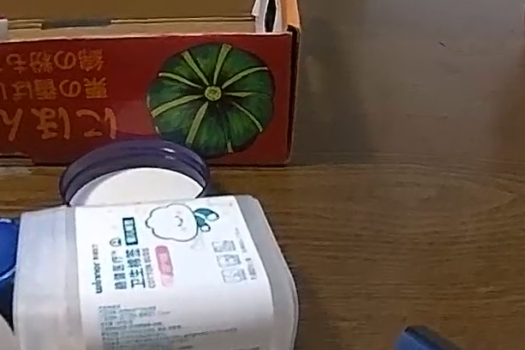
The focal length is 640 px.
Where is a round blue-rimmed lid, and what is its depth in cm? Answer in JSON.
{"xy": [138, 170], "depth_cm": 30.9}
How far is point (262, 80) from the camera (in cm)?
28.7
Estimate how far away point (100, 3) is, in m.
0.50
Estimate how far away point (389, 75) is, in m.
0.41
